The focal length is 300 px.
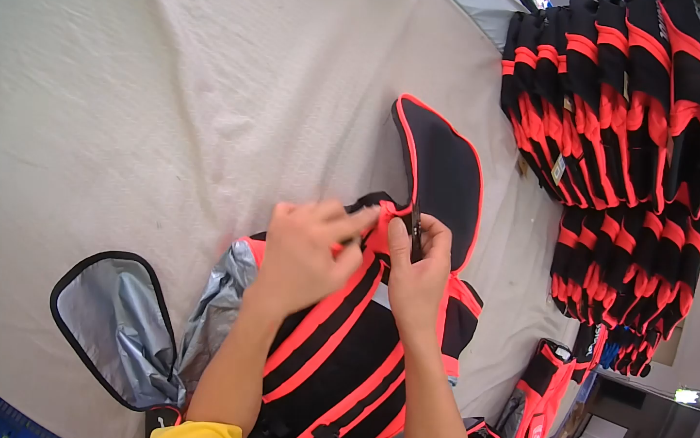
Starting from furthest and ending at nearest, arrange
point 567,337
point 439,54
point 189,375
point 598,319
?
point 567,337 → point 598,319 → point 439,54 → point 189,375

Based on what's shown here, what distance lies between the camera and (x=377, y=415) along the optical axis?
15.40 inches

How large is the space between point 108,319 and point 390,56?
1.970 ft

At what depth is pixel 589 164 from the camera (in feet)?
1.772

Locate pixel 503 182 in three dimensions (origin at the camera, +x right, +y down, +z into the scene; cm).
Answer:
(36.6, -8.7, 63.9)

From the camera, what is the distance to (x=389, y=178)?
0.484 meters

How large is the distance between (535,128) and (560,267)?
48.4cm

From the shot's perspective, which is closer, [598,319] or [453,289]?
[453,289]

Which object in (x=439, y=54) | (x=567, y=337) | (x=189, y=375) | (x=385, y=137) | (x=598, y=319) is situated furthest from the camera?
(x=567, y=337)

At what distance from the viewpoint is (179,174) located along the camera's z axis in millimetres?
345

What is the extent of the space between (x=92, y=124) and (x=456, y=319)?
2.297 feet

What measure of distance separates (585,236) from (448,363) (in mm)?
656

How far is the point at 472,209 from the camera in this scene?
1.794ft

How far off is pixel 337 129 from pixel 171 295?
34.3 centimetres

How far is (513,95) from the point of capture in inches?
24.32

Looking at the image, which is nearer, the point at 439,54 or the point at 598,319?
the point at 439,54

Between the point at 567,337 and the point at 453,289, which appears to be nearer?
the point at 453,289

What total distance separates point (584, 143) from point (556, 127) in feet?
0.264

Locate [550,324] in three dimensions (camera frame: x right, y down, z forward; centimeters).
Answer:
(71.6, 36.2, 82.8)

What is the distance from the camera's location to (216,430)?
0.253 meters

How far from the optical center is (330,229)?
29.9 centimetres

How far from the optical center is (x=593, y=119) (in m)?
0.444

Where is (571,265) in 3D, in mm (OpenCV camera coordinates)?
(717, 141, 752)
